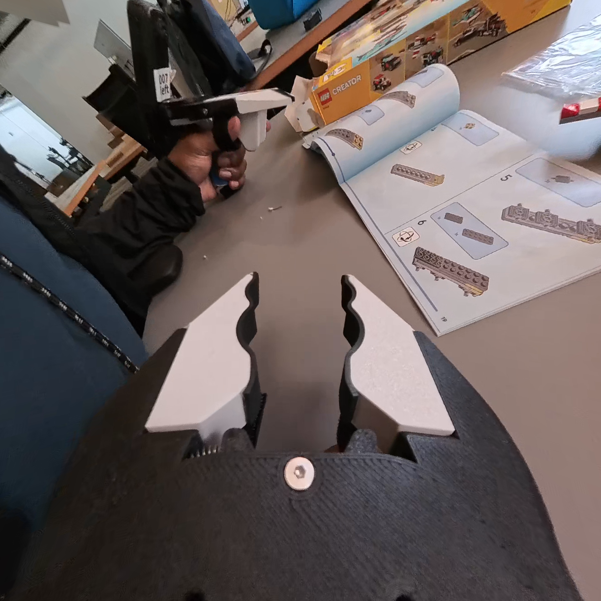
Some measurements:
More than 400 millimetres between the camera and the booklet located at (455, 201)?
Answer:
no
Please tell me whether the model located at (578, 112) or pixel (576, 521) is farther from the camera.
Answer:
the model located at (578, 112)
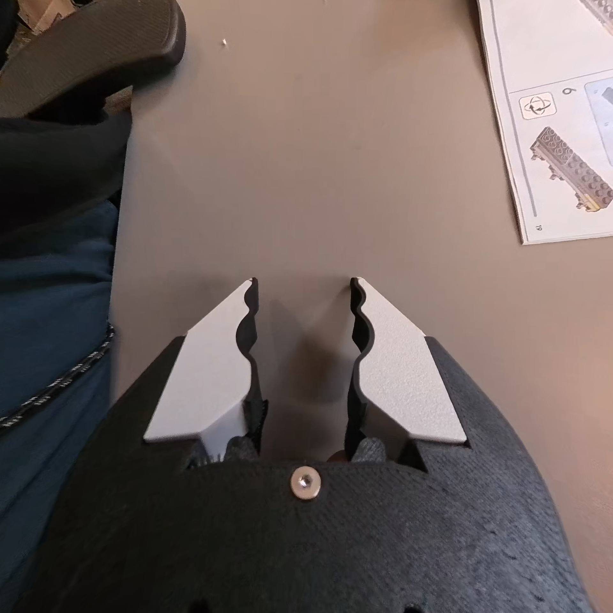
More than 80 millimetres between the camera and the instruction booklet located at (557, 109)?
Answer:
yes
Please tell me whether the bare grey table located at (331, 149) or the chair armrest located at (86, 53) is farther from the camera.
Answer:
the chair armrest
